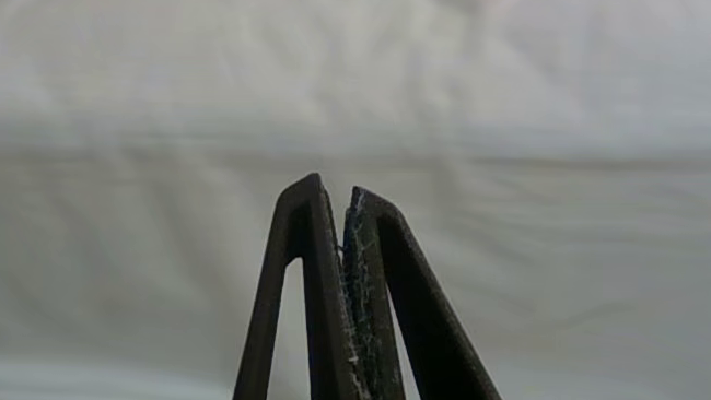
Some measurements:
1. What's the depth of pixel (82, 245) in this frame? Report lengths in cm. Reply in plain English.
It's 41.7 cm away.
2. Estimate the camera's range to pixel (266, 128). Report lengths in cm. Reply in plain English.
37.9 cm.
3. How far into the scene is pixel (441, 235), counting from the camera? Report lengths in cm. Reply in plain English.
Its depth is about 41.0 cm.
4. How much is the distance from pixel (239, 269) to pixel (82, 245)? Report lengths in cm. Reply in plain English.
9.7 cm
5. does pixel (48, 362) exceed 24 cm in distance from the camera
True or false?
true
